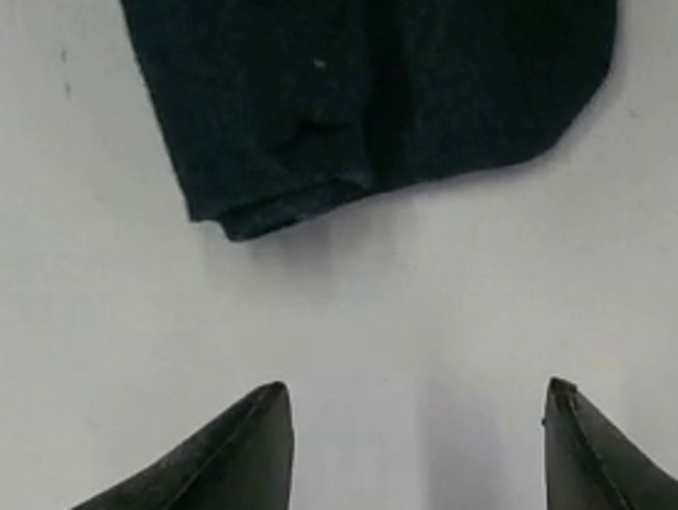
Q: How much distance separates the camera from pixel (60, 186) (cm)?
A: Approximately 22.8 cm.
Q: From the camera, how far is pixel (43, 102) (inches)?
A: Roughly 8.9 in from the viewpoint.
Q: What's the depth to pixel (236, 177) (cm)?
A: Around 18.5 cm.
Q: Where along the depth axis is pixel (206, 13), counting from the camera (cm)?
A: 18.6 cm from the camera.
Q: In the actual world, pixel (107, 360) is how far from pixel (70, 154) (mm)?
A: Estimated: 48 mm.
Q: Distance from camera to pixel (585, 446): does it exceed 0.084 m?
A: Yes.
